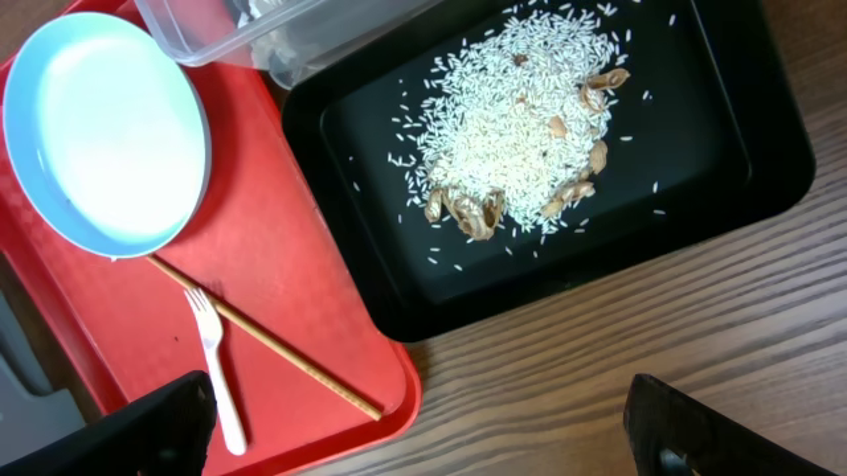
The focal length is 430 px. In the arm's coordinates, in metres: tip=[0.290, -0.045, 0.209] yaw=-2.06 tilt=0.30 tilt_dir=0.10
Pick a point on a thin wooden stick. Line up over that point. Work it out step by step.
Thin wooden stick: pixel (178, 277)
Where the gripper would land: (472, 234)
Offset right in the picture ≈ -0.248 m
Offset up in the picture ≈ -0.048 m
Picture right, in the arm's axes = (cos(yaw), sin(yaw)) = (cos(-2.06), sin(-2.06)) = (-0.470, -0.883)
Picture up, in the arm's axes = (-sin(yaw), cos(yaw)) = (0.883, -0.470)
Move = offset right × picture right + offset up × picture up = -0.248 × (-0.470, -0.883) + (-0.048) × (0.883, -0.470) = (0.074, 0.242) m
Goal = tip + move = (0.290, -0.045) + (0.074, 0.242) = (0.364, 0.197) m
Distance to move = √(0.074² + 0.242²) = 0.253 m
Lined up already (within 0.02 m)? 0.253 ≥ 0.02, so no
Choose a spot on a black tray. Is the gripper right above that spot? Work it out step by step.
Black tray: pixel (719, 146)
Where the gripper would land: (472, 234)
Offset right in the picture ≈ 0.151 m
Offset up in the picture ≈ 0.060 m
Picture right, in the arm's axes = (cos(yaw), sin(yaw)) = (cos(-2.06), sin(-2.06)) = (-0.470, -0.883)
Picture up, in the arm's axes = (-sin(yaw), cos(yaw)) = (0.883, -0.470)
Move = offset right × picture right + offset up × picture up = 0.151 × (-0.470, -0.883) + 0.060 × (0.883, -0.470) = (-0.018, -0.162) m
Goal = tip + move = (0.290, -0.045) + (-0.018, -0.162) = (0.272, -0.207) m
Distance to move = √((-0.018)² + (-0.162)²) = 0.163 m
Lined up (within 0.02 m)? 0.163 ≥ 0.02, so no
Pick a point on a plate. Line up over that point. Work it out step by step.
Plate: pixel (103, 118)
Where the gripper would land: (472, 234)
Offset right in the picture ≈ -0.299 m
Offset up in the picture ≈ 0.083 m
Picture right, in the arm's axes = (cos(yaw), sin(yaw)) = (cos(-2.06), sin(-2.06)) = (-0.470, -0.883)
Picture up, in the arm's axes = (-sin(yaw), cos(yaw)) = (0.883, -0.470)
Move = offset right × picture right + offset up × picture up = -0.299 × (-0.470, -0.883) + 0.083 × (0.883, -0.470) = (0.214, 0.225) m
Goal = tip + move = (0.290, -0.045) + (0.214, 0.225) = (0.504, 0.180) m
Distance to move = √(0.214² + 0.225²) = 0.311 m
Lined up already (within 0.02 m)? 0.311 ≥ 0.02, so no
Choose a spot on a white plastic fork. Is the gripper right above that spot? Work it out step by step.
White plastic fork: pixel (209, 325)
Where the gripper would land: (472, 234)
Offset right in the picture ≈ -0.218 m
Offset up in the picture ≈ -0.088 m
Picture right, in the arm's axes = (cos(yaw), sin(yaw)) = (cos(-2.06), sin(-2.06)) = (-0.470, -0.883)
Picture up, in the arm's axes = (-sin(yaw), cos(yaw)) = (0.883, -0.470)
Move = offset right × picture right + offset up × picture up = -0.218 × (-0.470, -0.883) + (-0.088) × (0.883, -0.470) = (0.025, 0.234) m
Goal = tip + move = (0.290, -0.045) + (0.025, 0.234) = (0.315, 0.189) m
Distance to move = √(0.025² + 0.234²) = 0.235 m
Lined up (within 0.02 m)? 0.235 ≥ 0.02, so no
